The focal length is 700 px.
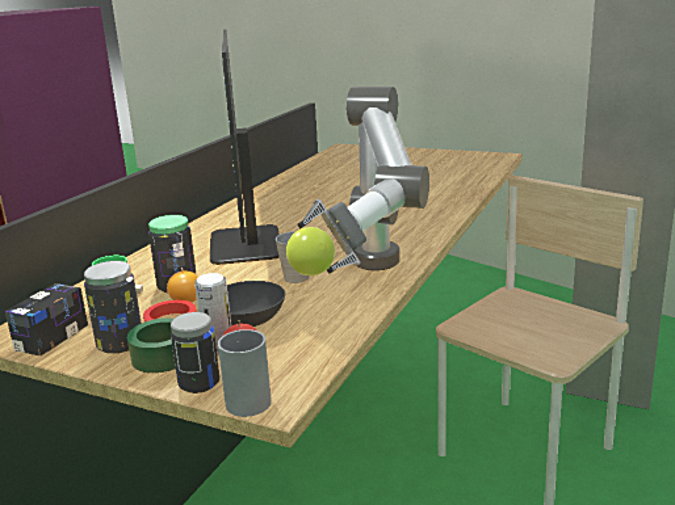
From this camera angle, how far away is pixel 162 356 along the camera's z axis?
1157mm

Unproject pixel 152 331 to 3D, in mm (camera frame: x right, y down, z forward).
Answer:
(-325, 139, 1233)

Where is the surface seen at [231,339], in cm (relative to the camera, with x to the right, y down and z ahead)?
(-16.0, 13.1, 106.0)

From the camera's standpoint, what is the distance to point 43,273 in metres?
1.548

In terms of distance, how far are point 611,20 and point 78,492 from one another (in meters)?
1.976

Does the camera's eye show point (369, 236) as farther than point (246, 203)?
No

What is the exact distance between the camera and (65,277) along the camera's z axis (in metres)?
1.606

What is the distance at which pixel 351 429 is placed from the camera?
8.104ft

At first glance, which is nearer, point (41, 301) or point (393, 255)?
point (41, 301)

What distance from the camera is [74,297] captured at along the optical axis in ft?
4.252

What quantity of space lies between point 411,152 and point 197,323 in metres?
1.529

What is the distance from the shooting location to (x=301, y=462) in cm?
231.8

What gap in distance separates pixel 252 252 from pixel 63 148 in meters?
1.470

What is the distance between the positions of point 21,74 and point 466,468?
6.769 ft

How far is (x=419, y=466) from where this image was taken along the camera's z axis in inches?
89.59

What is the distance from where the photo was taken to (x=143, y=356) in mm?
1157

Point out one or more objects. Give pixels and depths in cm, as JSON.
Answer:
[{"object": "jar", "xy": [195, 352], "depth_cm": 107.1}, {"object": "can", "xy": [214, 302], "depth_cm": 117.3}, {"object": "bowl", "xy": [254, 301], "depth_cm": 137.2}]

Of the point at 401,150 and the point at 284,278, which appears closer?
the point at 401,150
